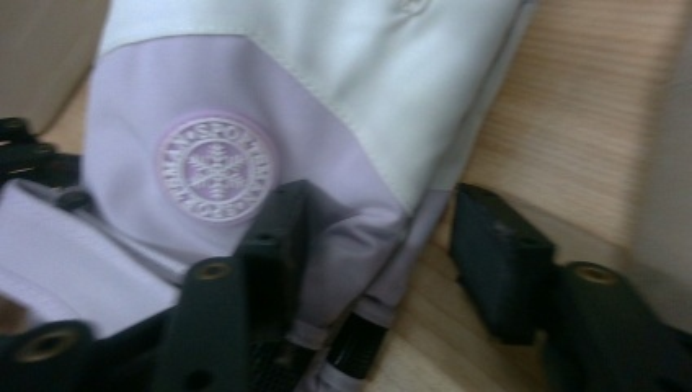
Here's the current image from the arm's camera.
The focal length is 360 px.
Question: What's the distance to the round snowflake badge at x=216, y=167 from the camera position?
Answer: approximately 9.2 cm

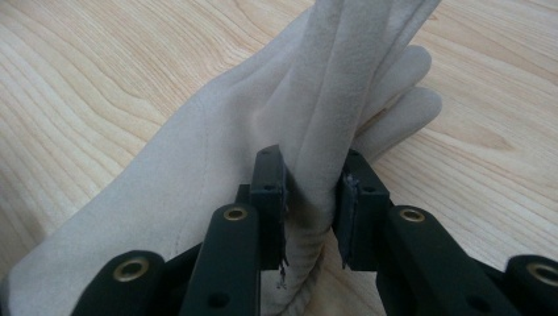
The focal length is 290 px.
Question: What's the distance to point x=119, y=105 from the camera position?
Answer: approximately 15.2 cm

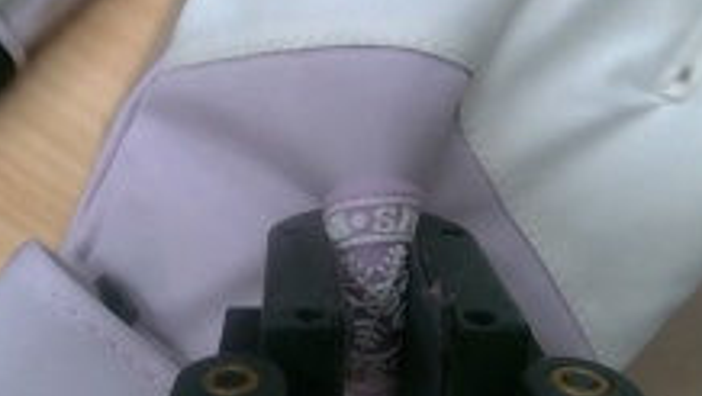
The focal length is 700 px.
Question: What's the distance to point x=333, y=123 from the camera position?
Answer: approximately 9.4 cm

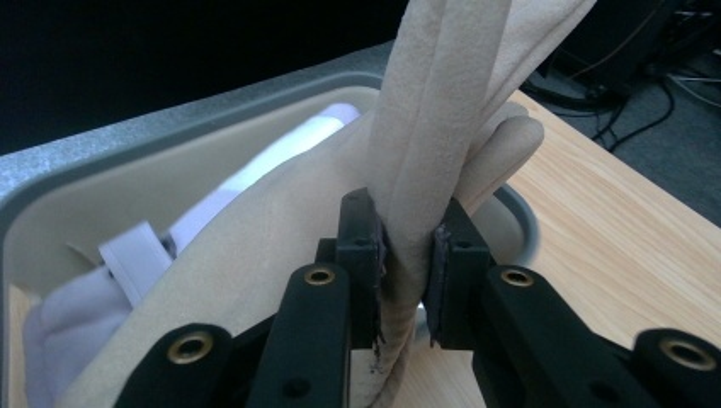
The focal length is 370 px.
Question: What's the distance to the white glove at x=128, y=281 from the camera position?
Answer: approximately 18.5 cm

